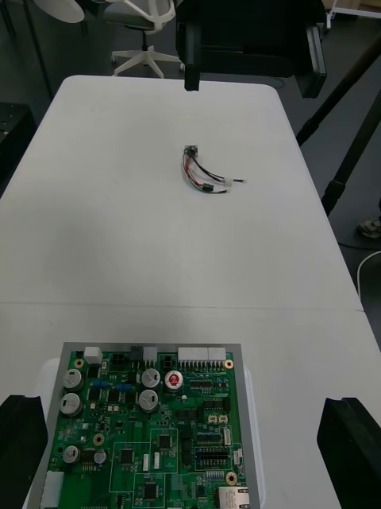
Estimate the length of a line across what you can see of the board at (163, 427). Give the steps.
Physical span ≈ 16.9 cm
Edges: (55, 427), (240, 427)
Apparent span = 240 - 55 = 185 px
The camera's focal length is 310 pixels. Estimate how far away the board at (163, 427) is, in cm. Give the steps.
Distance = focal length × physical span / apparent span = 310 × 16.9 / 185 = 28.3 cm
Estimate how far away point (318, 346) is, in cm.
50.2
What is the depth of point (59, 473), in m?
0.26
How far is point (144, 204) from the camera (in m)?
0.69
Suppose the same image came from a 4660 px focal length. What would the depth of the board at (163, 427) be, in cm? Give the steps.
Distance = focal length × physical span / apparent span = 4660 × 16.9 / 185 = 425.7 cm
